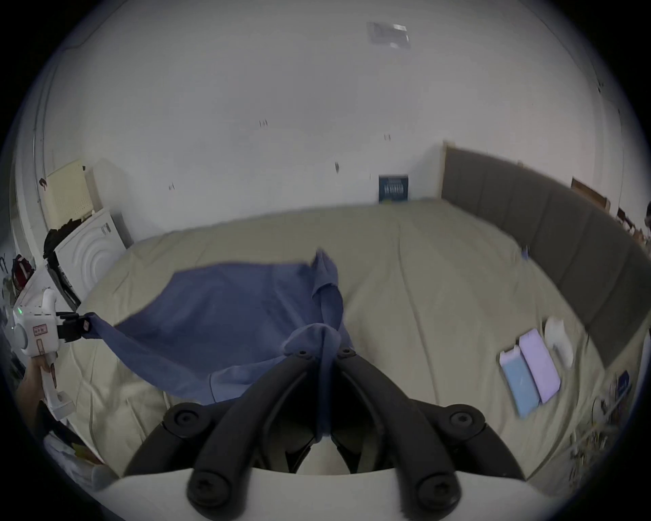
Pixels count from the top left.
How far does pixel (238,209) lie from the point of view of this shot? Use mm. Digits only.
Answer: 984
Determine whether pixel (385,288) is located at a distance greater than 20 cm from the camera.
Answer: yes
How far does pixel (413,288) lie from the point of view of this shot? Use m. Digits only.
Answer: 0.409
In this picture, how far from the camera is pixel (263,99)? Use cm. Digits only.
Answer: 68.3
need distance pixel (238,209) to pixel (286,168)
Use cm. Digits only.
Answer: 34.9
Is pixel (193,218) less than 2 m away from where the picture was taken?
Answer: yes
